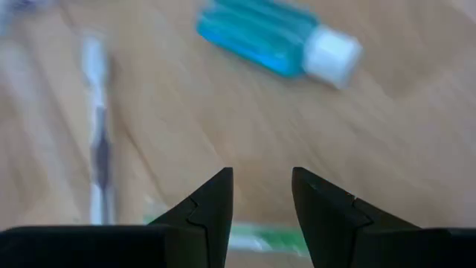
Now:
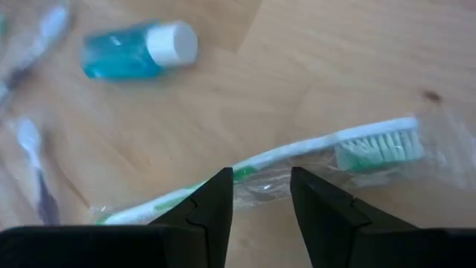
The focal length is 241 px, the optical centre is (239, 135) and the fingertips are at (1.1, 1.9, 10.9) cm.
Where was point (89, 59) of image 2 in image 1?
[211, 19]
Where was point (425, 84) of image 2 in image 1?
out of view
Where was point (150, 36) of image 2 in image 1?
[323, 39]
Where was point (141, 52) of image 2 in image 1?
[293, 47]
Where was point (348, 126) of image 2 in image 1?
out of view
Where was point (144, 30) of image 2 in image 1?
[307, 27]
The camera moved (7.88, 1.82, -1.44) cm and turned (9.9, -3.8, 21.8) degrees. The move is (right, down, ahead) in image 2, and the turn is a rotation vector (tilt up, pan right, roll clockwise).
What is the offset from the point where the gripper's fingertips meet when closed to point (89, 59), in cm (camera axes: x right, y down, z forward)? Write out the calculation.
Same point in image 1: (211, 19)
Lens distortion: small
Corrected for the turn = (211, 19) rotated by (-9.9, 3.8, -21.8) degrees = (197, 81)
Parallax in x = 197 - 89 = 108 px
Pixels from centre = 197 - 239 = -42 px
Depth = (focal length * move right - pixels from centre * move ahead) / parallax = (241 * 7.88 - (-42) * (-1.44)) / 108 = (1899.08 - 60.48) / 108 = 1838.6 / 108 = 17.0 cm
Right of the camera = (x - centre x) * depth / focal length = (89 - 239) * 17.0 / 241 = -10.6 cm
Down from the camera = (y - centre y) * depth / focal length = (59 - 135) * 17.0 / 241 = -5.4 cm
From the fingertips = (right, down, depth) - fingertips = (-10.6, -5.4, 17.0) - (1.1, 1.9, 10.9) = (-11.7, -7.3, 6.1) cm
Between the fingers? no
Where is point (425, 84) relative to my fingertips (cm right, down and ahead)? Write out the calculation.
Same point in image 1: out of view, so can't triangulate
Estimated depth ≈ 9.1 cm
Right of the camera = (x - centre x) * depth / focal length = (425 - 239) * 9.1 / 241 = 7.0 cm
Down from the camera = (y - centre y) * depth / focal length = (84 - 135) * 9.1 / 241 = -1.9 cm
From the fingertips = (right, down, depth) - fingertips = (7.0, -1.9, 9.1) - (1.1, 1.9, 10.9) = (5.9, -3.8, -1.8) cm
Between the fingers? no
